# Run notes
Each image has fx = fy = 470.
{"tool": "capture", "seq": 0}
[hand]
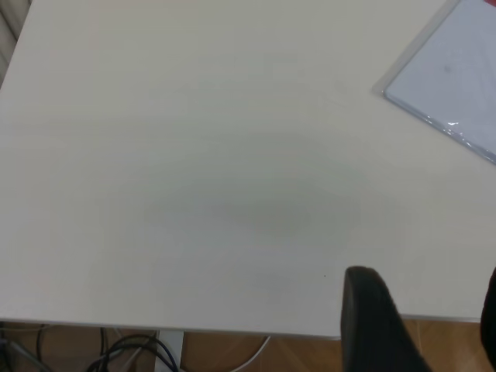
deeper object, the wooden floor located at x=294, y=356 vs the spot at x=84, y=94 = the wooden floor located at x=294, y=356
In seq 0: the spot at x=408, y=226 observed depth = 504 mm
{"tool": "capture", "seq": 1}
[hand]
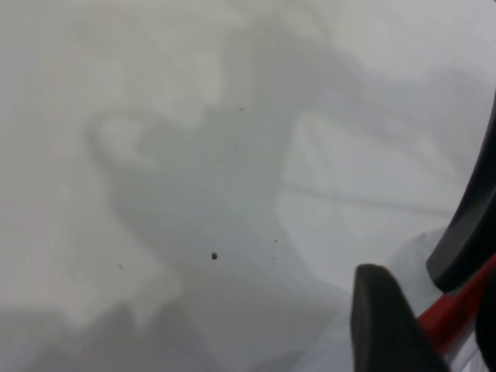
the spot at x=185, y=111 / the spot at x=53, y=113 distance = 83 mm
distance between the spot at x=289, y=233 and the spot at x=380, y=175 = 107 mm
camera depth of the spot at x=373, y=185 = 382 mm
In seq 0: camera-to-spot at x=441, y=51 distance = 603 mm
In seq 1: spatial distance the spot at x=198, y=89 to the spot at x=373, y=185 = 158 mm
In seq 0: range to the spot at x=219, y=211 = 507 mm
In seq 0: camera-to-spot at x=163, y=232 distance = 495 mm
